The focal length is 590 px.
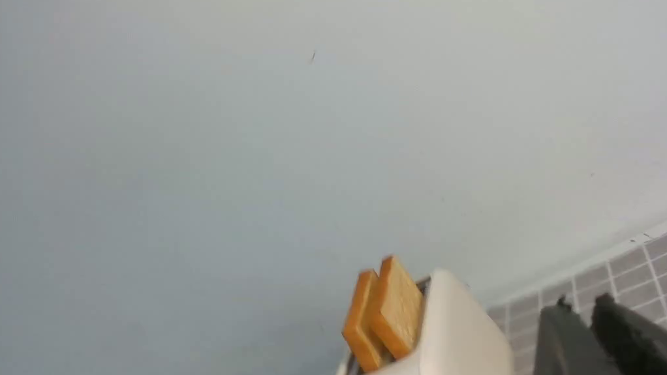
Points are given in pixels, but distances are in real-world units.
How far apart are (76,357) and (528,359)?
834 mm

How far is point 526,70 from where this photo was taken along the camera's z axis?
28.11 inches

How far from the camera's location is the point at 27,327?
110.8 centimetres

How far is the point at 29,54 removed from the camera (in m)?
0.838

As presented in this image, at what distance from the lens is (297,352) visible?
1014mm

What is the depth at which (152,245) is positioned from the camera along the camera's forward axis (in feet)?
3.151

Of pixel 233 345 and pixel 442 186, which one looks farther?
pixel 233 345

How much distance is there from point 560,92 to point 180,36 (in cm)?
48.5

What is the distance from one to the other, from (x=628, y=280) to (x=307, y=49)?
48.0 cm

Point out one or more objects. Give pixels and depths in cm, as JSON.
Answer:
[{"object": "toast", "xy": [399, 306], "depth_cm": 57.4}, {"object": "bread machine", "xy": [440, 372], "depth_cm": 51.9}]

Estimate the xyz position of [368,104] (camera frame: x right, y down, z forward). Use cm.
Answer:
(4.6, -10.9, 77.7)

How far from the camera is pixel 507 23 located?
69.6 cm

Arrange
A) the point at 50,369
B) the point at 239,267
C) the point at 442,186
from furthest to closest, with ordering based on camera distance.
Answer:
the point at 50,369 → the point at 239,267 → the point at 442,186

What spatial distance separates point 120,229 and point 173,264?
0.101 metres

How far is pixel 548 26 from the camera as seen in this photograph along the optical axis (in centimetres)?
68.8

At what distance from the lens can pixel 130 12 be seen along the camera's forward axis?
2.561ft

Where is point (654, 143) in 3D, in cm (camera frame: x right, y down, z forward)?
(39.2, -5.3, 72.0)

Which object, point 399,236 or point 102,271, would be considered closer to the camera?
point 399,236
